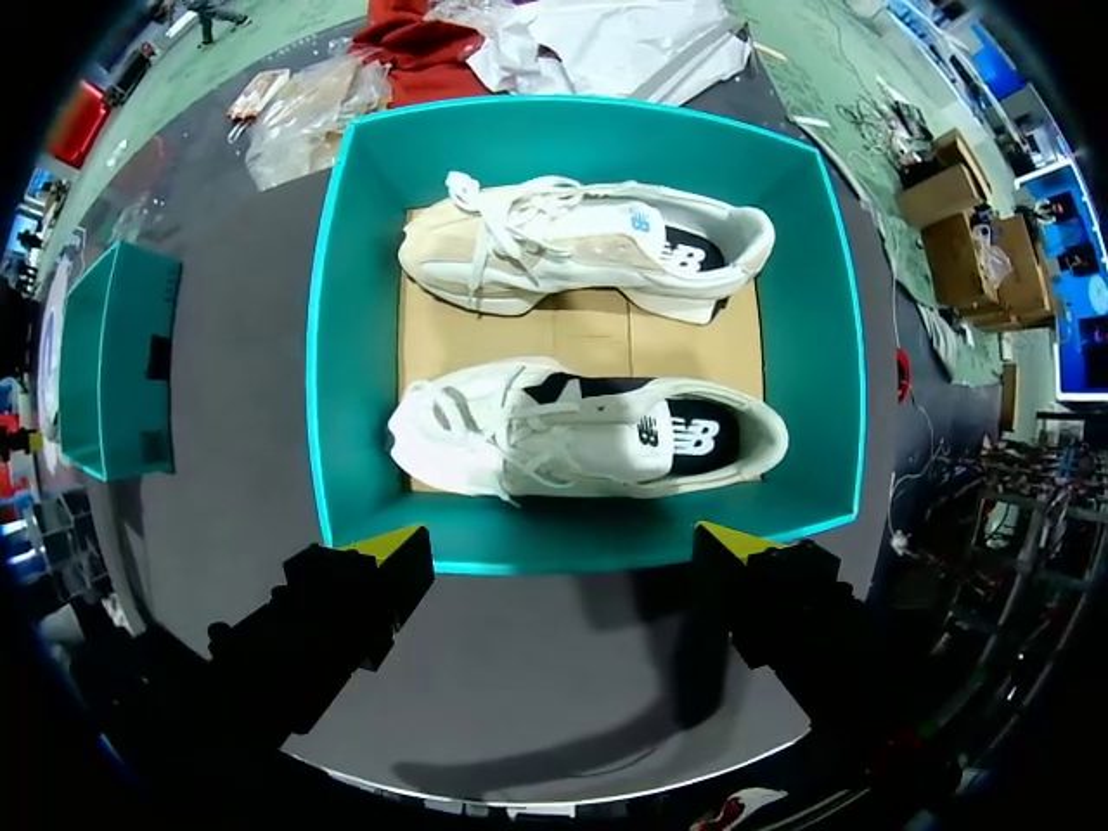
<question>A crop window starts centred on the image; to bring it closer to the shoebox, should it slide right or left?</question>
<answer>left</answer>
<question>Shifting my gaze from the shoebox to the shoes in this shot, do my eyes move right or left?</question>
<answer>right</answer>
